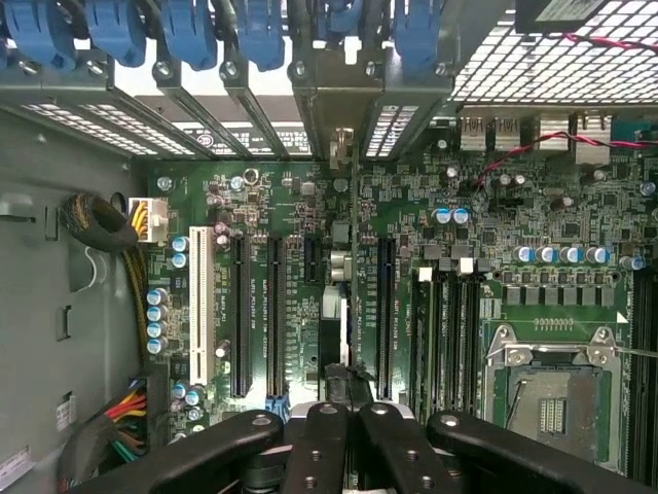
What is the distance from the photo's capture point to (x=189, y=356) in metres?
0.23

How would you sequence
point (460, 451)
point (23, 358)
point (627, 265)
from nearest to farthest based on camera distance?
1. point (460, 451)
2. point (23, 358)
3. point (627, 265)

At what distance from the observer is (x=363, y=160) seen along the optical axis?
22.7 centimetres

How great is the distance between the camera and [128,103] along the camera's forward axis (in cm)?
13.7

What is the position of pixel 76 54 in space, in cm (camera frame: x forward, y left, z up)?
(11.7, 7.3, 5.8)

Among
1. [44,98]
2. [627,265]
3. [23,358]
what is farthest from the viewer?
[627,265]

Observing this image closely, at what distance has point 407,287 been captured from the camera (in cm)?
22.8

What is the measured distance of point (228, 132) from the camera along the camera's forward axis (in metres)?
0.18

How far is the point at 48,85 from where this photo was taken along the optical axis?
121mm

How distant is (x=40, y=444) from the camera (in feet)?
0.53

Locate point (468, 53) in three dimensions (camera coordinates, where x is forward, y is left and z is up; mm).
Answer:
(134, -47, 66)

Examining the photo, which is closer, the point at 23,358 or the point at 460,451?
the point at 460,451

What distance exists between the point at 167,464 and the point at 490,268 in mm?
194

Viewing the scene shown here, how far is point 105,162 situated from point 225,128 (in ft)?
0.25

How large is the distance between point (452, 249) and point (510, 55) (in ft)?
0.36

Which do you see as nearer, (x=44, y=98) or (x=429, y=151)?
(x=44, y=98)

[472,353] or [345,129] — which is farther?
[472,353]

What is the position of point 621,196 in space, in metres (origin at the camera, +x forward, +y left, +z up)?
(0.224, -0.164, 0.031)

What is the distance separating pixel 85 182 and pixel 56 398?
0.10m

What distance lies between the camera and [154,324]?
225 millimetres

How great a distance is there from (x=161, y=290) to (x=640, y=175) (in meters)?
0.28

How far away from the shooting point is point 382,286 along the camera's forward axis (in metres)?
0.23

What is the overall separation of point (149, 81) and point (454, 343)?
0.19 meters
